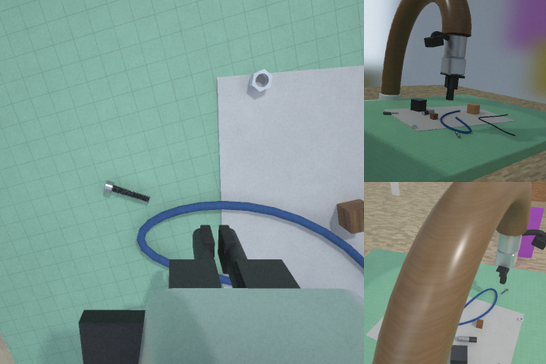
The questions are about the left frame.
the bolt near x=124, y=191 observed depth (millimetres): 226
camera-to-block near x=356, y=216 distance (millimetres): 222
the surface at x=353, y=284 z-depth (millimetres): 258
